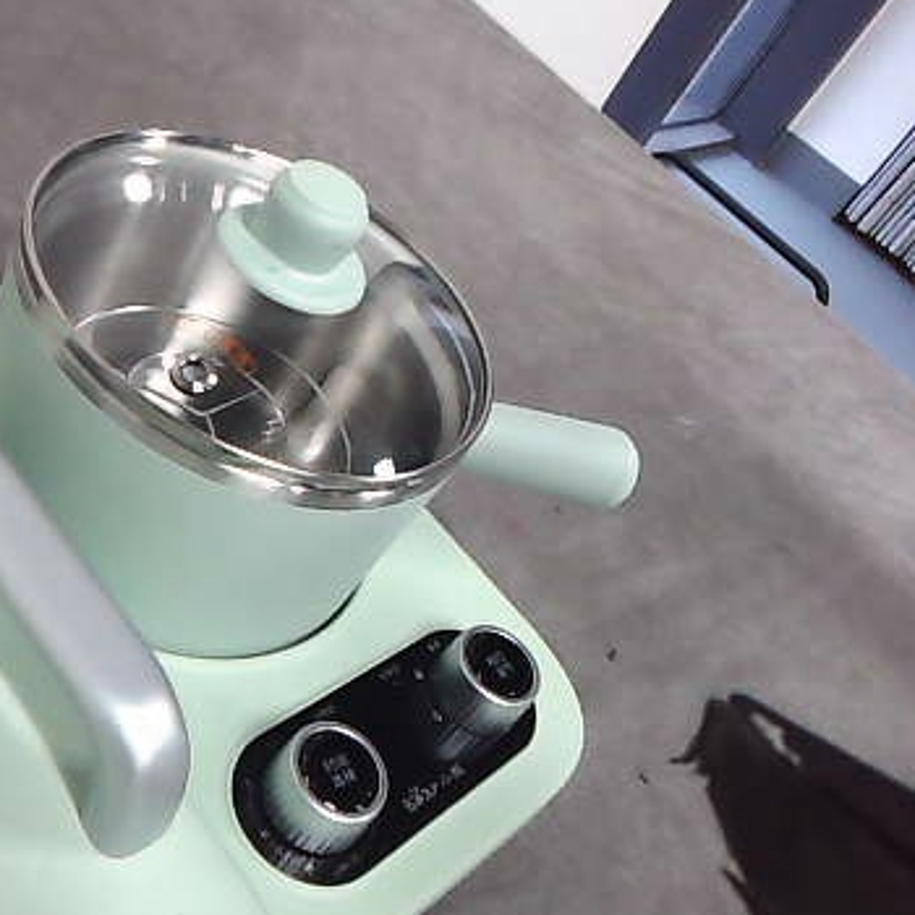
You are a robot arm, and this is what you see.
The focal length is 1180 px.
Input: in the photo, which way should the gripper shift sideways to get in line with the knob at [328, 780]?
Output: right
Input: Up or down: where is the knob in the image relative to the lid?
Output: down
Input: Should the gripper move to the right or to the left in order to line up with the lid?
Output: left
